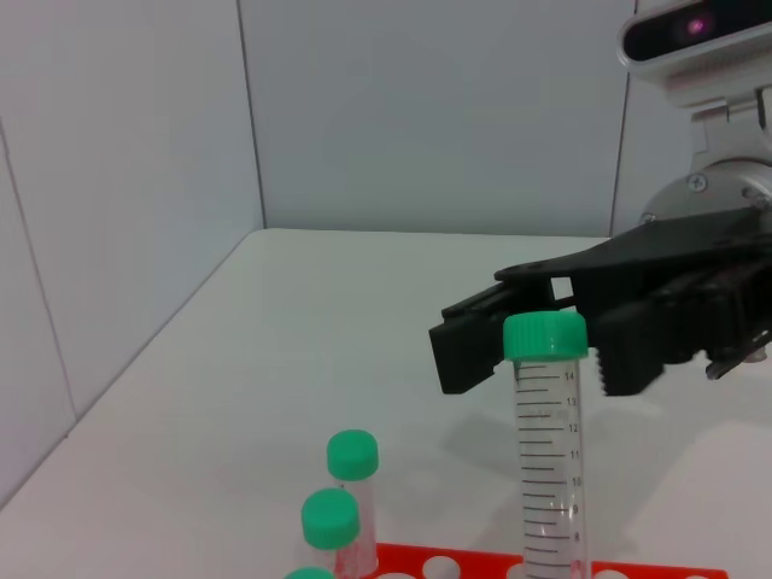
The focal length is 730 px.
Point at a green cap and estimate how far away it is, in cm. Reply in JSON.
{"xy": [352, 449], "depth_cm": 29.1}
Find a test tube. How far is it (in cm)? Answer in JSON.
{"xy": [331, 513], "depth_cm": 26.0}
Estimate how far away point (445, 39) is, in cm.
70.2
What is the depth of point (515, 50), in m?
0.697
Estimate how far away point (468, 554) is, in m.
0.325
